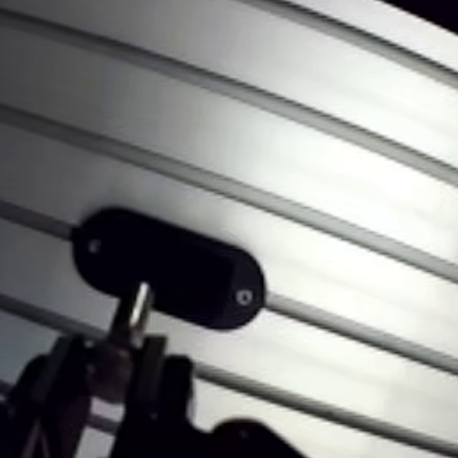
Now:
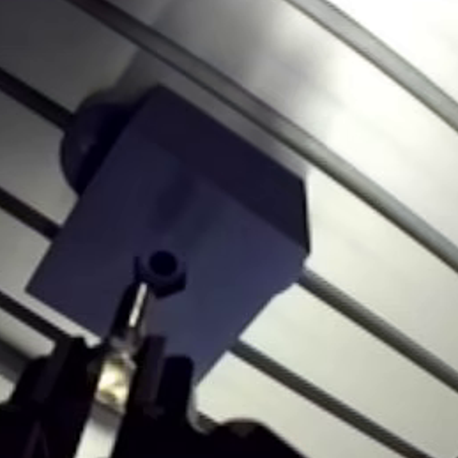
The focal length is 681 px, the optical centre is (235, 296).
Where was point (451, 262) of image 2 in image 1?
out of view
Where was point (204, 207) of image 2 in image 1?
out of view
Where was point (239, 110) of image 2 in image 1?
out of view
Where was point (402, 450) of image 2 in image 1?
out of view
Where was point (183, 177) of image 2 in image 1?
out of view
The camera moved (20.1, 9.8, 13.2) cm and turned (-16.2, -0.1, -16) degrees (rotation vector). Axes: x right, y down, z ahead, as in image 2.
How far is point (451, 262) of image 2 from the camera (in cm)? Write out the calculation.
Match in image 1: out of view, so can't triangulate
Estimated depth: about 30.8 cm
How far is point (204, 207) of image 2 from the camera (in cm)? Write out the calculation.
Match in image 1: out of view, so can't triangulate
Estimated depth: about 22.2 cm
